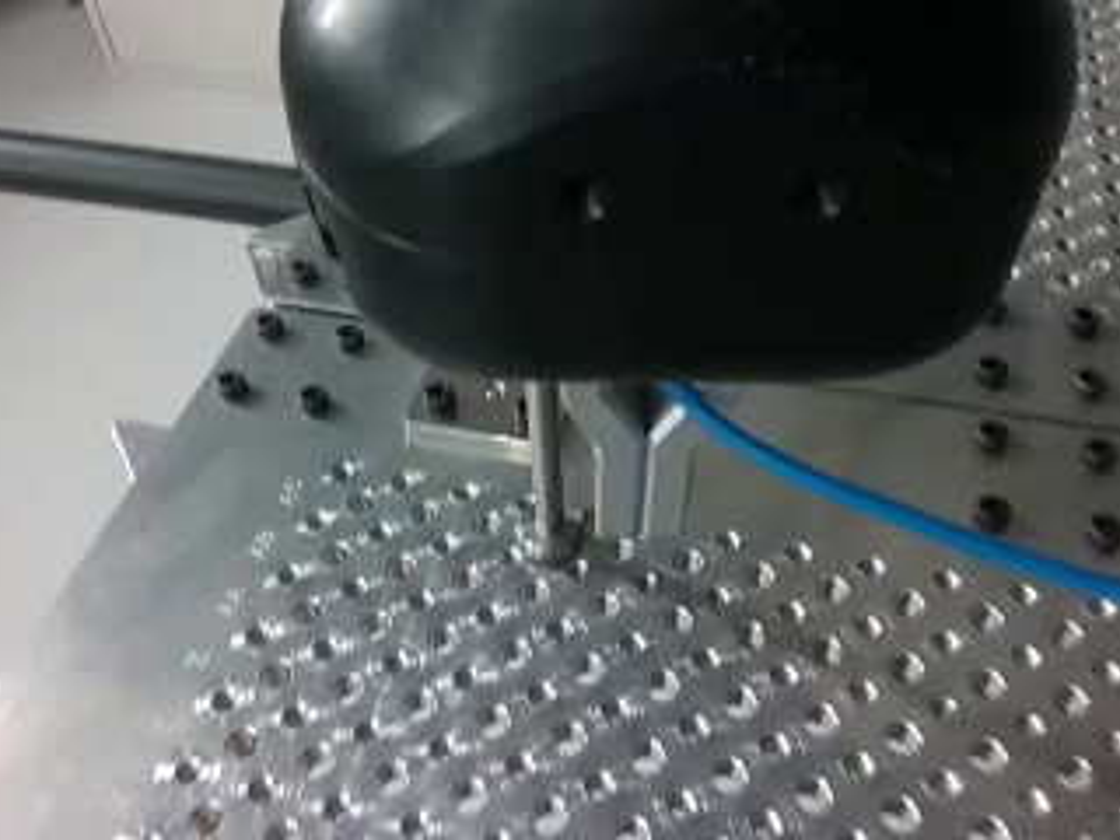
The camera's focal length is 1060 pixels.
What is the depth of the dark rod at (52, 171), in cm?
49.2
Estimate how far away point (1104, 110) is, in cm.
44.9
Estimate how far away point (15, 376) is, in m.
1.396
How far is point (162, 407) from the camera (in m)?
1.350
